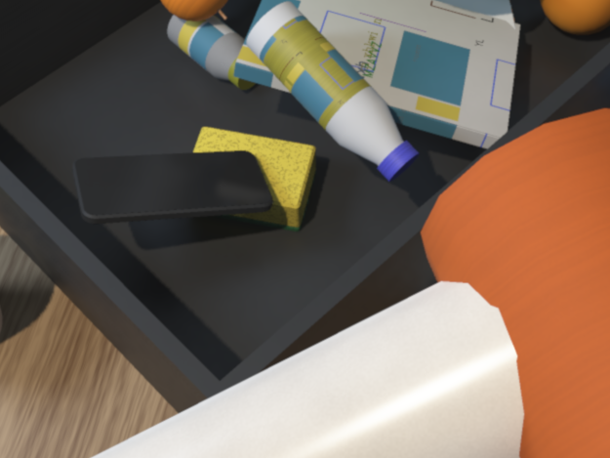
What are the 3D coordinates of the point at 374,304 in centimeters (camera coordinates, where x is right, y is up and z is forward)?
(4.8, -5.2, 67.1)

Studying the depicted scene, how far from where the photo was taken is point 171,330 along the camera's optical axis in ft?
2.41

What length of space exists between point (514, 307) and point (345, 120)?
48.9 centimetres

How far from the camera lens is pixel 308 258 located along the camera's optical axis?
767 millimetres

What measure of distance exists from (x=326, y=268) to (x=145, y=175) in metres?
0.16

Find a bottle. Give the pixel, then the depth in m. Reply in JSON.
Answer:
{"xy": [210, 46], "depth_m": 0.836}

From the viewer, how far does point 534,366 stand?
21.0 cm

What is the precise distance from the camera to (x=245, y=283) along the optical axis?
2.480 feet

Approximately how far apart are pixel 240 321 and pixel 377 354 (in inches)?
20.36

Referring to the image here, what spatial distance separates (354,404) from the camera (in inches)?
8.77

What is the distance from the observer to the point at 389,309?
24.4 cm

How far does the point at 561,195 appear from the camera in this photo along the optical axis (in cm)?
21.6

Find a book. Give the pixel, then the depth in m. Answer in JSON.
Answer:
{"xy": [410, 56], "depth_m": 0.777}

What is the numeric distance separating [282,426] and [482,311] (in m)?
0.05

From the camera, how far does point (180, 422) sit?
24.7cm

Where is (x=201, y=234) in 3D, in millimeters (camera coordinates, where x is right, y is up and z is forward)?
(-83, -5, 781)
